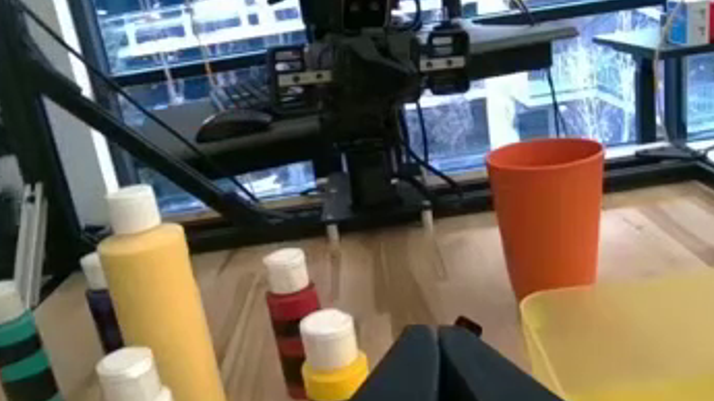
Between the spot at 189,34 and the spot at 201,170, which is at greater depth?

The spot at 189,34

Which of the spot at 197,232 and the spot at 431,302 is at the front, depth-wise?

The spot at 431,302

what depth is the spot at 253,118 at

111.7 centimeters

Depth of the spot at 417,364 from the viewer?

8.5 centimeters

